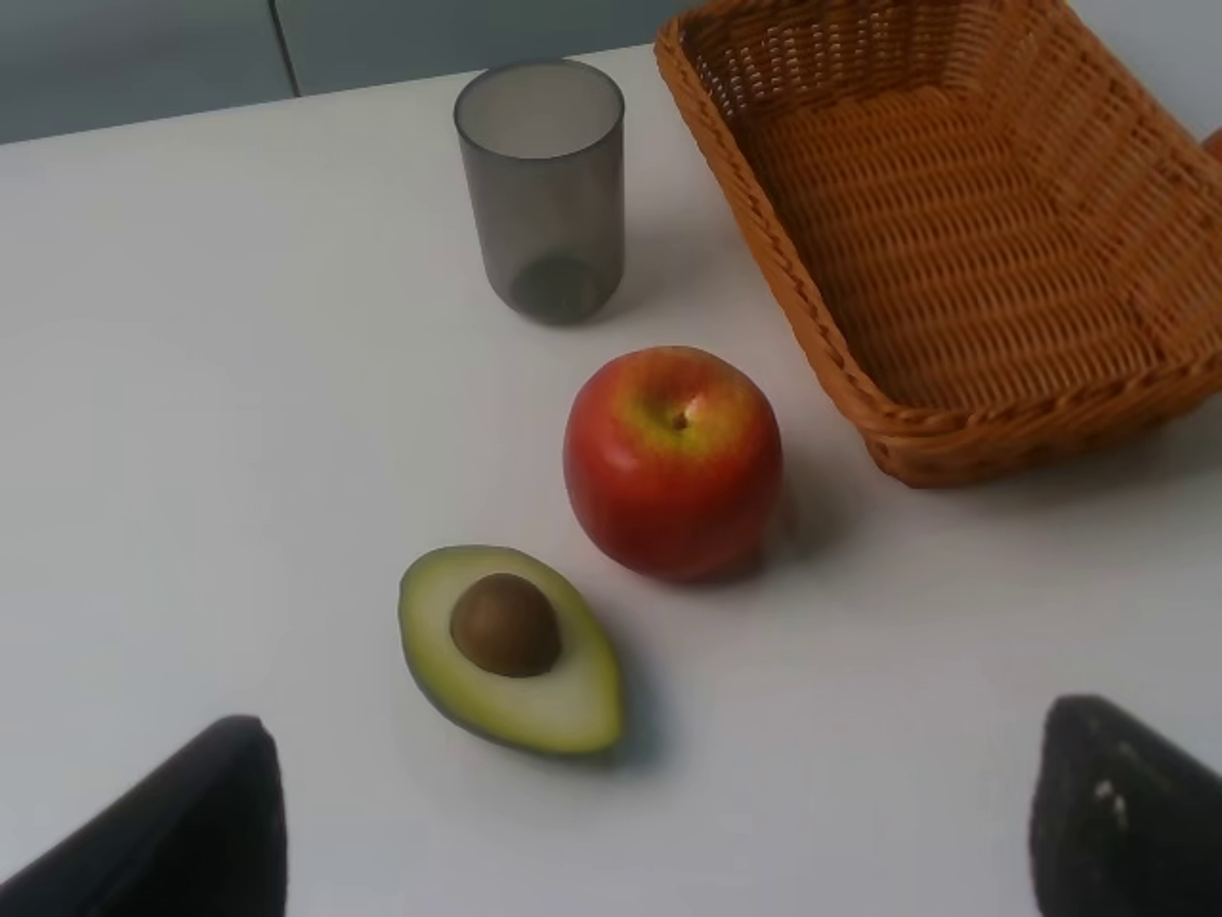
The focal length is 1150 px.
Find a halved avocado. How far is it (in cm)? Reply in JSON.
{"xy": [510, 646], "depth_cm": 36.0}
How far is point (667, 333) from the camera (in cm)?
50.5
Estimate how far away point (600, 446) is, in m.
0.385
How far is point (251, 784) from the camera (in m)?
0.112
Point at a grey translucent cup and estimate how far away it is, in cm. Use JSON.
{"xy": [541, 184], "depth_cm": 44.1}
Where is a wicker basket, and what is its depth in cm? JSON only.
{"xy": [955, 213], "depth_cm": 53.2}
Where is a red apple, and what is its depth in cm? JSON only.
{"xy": [673, 461], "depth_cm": 37.6}
